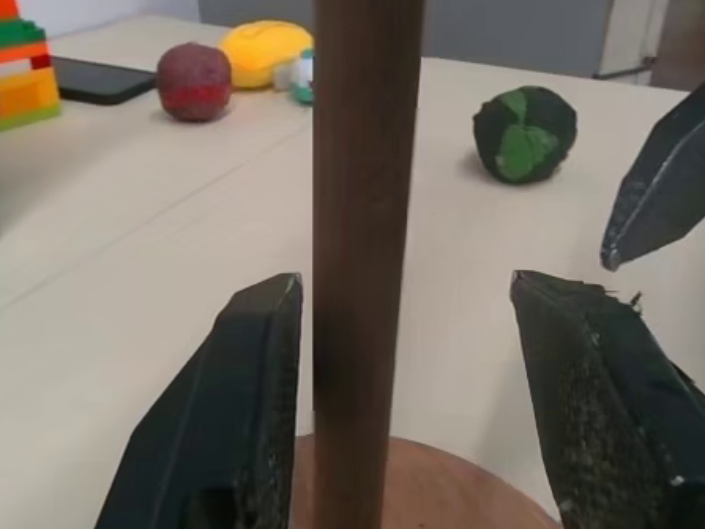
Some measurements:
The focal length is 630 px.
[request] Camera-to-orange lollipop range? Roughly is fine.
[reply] No orange lollipop in this image.
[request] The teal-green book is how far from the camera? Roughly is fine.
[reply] No teal-green book visible.
